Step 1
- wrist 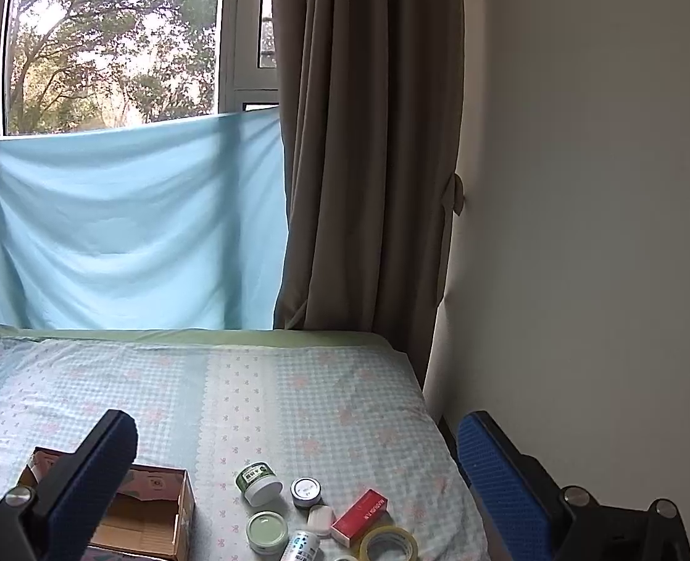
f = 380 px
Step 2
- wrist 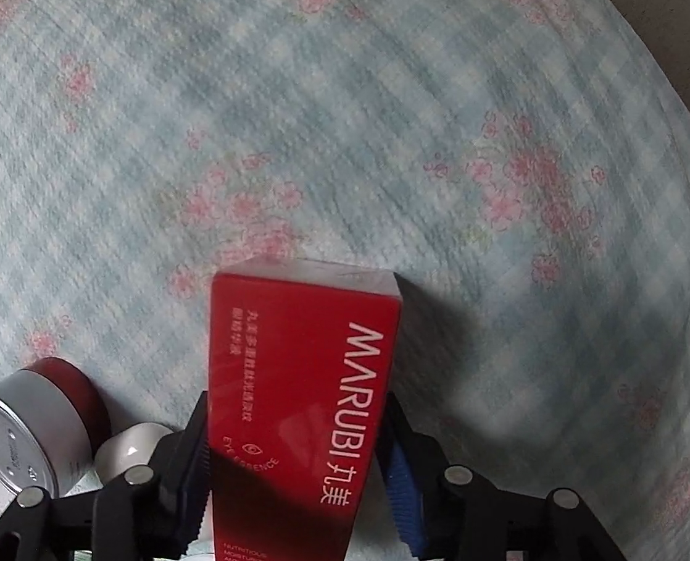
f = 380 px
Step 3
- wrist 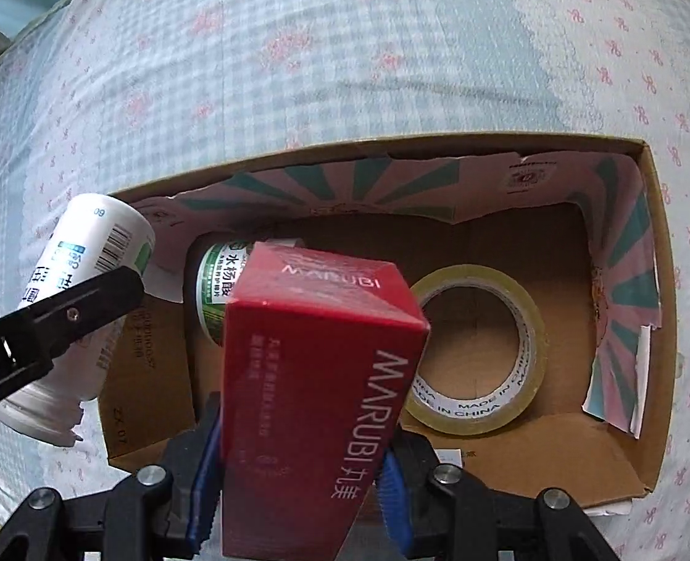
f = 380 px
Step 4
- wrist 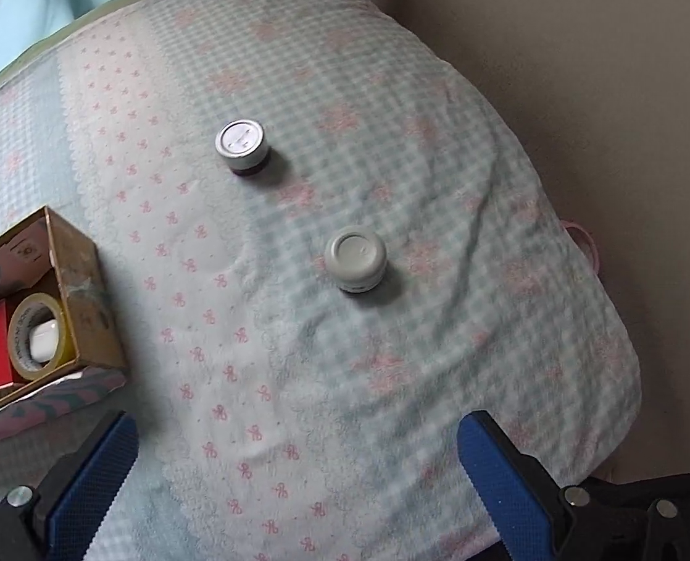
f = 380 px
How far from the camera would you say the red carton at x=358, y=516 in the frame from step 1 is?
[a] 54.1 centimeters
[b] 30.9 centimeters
a
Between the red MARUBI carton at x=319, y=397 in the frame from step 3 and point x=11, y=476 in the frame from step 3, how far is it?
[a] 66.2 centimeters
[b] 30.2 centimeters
a
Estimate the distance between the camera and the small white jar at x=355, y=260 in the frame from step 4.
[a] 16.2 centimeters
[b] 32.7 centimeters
b
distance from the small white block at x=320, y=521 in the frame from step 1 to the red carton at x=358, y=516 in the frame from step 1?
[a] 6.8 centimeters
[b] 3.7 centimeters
a
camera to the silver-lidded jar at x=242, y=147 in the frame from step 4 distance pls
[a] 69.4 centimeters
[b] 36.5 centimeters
b
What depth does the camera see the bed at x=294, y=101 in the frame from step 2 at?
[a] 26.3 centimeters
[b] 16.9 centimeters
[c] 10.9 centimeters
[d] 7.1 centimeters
c
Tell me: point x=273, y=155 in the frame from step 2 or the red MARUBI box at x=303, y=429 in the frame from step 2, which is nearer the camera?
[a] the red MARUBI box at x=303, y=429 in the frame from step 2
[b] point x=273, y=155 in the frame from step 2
a
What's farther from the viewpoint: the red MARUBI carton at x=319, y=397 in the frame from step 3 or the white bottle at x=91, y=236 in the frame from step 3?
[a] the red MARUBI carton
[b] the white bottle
b
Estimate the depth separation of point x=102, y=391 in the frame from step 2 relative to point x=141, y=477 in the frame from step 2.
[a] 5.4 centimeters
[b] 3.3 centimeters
a
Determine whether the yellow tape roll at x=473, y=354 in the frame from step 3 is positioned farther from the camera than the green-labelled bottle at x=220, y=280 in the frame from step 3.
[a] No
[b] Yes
b
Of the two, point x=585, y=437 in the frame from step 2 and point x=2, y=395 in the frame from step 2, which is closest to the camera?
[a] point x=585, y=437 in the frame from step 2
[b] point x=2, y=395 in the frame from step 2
b
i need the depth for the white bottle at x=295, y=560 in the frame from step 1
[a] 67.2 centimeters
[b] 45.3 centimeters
b
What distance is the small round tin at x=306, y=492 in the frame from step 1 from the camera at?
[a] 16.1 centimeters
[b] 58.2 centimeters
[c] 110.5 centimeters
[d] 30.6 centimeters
b
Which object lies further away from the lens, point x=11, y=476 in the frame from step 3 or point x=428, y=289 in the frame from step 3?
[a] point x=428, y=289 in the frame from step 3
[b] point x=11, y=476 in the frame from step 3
b
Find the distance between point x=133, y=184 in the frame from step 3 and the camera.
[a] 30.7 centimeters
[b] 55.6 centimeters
a
